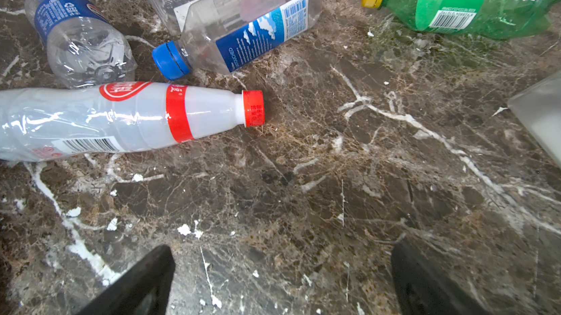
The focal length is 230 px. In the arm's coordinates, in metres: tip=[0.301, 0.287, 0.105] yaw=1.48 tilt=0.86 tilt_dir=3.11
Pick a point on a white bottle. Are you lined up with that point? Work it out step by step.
White bottle: pixel (29, 124)
Going straight down, the gripper lands at: (288, 241)
Gap right in the image ≈ -0.179 m
Gap up in the image ≈ 0.074 m
Image right, in the arm's axes = (cos(yaw), sin(yaw)) = (cos(1.48), sin(1.48)) = (0.091, 0.996)
Image up, in the arm's axes = (-sin(yaw), cos(yaw)) = (-0.996, 0.091)
Move = gap right × image right + gap up × image up = -0.179 × (0.091, 0.996) + 0.074 × (-0.996, 0.091) = (-0.090, -0.172) m
New position = tip + move = (0.301, 0.287) + (-0.090, -0.172) = (0.211, 0.115) m
Length of the move = √((-0.090)² + (-0.172)²) = 0.194 m
Lined up (within 0.02 m)? 0.194 ≥ 0.02, so no
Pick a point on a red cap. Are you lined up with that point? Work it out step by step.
Red cap: pixel (254, 100)
Going straight down, the gripper lands at: (288, 241)
Gap right in the image ≈ -0.025 m
Gap up in the image ≈ 0.102 m
Image right, in the arm's axes = (cos(yaw), sin(yaw)) = (cos(1.48), sin(1.48)) = (0.091, 0.996)
Image up, in the arm's axes = (-sin(yaw), cos(yaw)) = (-0.996, 0.091)
Move = gap right × image right + gap up × image up = -0.025 × (0.091, 0.996) + 0.102 × (-0.996, 0.091) = (-0.104, -0.016) m
New position = tip + move = (0.301, 0.287) + (-0.104, -0.016) = (0.197, 0.271) m
Length of the move = √((-0.104)² + (-0.016)²) = 0.105 m
Lined up (within 0.02 m)? 0.105 ≥ 0.02, so no
